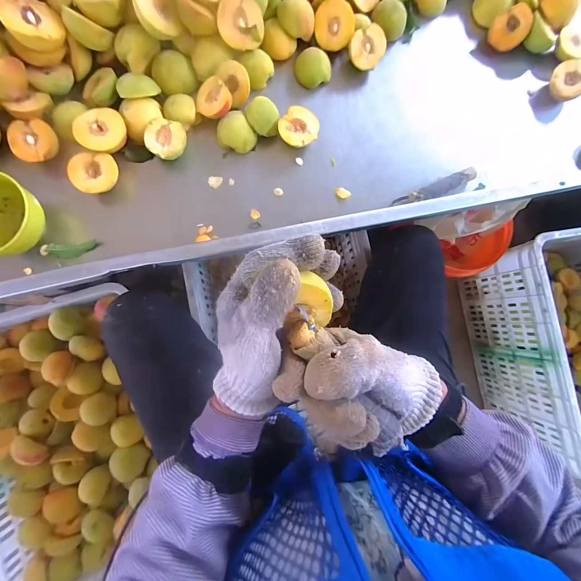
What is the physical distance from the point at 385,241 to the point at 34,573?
2.781 ft

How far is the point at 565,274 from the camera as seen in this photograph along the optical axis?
0.790m

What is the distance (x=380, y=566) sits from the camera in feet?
0.624

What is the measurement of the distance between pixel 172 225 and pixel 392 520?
437mm

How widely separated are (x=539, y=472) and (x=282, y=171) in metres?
0.458

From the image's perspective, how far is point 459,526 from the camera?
0.623 feet

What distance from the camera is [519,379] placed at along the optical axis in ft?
2.276

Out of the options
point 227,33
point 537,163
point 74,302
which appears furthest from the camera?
point 74,302

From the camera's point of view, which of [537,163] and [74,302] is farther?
[74,302]

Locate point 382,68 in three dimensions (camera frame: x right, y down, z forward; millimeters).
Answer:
(150, -362, 470)

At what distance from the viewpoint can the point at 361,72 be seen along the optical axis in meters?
0.468

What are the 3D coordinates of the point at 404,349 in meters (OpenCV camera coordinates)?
(0.165, 0.085, 0.417)

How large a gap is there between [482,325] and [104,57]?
0.985m

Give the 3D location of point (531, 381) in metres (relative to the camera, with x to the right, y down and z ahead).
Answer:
(0.551, 0.209, 0.660)

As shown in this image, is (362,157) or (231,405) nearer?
(231,405)

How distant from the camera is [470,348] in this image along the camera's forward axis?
84.5 centimetres

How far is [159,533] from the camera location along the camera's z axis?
0.223 m

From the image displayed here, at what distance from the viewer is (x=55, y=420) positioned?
1.758ft

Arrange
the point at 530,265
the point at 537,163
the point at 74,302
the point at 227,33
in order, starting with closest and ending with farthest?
the point at 227,33 → the point at 537,163 → the point at 74,302 → the point at 530,265

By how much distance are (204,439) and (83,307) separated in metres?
0.470

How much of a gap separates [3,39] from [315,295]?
0.555 meters

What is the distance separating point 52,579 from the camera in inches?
20.70

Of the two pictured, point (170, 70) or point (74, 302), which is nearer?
point (170, 70)
